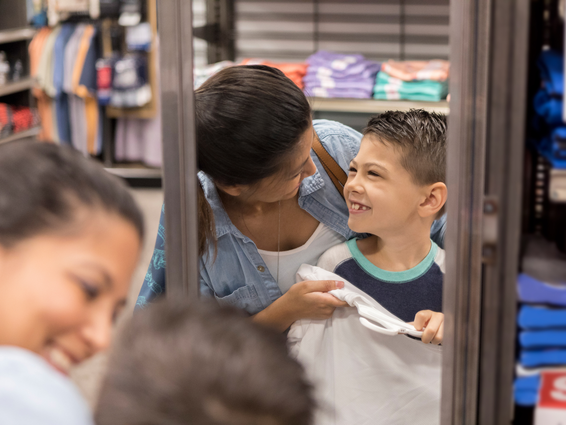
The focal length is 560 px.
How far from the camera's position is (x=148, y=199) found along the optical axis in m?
4.58

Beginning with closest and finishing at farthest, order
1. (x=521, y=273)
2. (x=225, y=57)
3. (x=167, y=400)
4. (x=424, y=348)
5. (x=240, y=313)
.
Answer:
(x=167, y=400), (x=240, y=313), (x=521, y=273), (x=424, y=348), (x=225, y=57)

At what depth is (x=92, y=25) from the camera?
465cm

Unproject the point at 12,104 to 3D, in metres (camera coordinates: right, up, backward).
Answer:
(-2.04, 0.81, -4.29)

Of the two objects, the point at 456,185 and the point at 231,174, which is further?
the point at 231,174

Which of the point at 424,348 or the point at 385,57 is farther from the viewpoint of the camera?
the point at 385,57

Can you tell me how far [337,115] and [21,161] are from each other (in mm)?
1860

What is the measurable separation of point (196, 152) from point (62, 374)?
0.49 metres

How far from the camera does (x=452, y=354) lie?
2.95 feet

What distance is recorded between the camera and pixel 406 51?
9.29 feet

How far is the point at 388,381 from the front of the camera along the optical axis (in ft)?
4.08

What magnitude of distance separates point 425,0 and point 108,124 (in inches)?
122

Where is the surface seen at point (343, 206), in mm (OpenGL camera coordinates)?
(142, 15, -1312)

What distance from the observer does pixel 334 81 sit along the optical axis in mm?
2736

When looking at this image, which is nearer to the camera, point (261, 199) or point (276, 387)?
point (276, 387)

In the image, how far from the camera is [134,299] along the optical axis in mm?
3013

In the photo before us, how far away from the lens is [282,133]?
4.06 ft

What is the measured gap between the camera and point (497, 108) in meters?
0.78

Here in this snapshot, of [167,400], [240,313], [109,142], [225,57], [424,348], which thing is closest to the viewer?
[167,400]

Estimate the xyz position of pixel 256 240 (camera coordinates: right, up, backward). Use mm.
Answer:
(-61, -66, -1310)

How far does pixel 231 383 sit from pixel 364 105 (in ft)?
6.95

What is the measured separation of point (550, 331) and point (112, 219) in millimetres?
650

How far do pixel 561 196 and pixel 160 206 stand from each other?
3844 millimetres
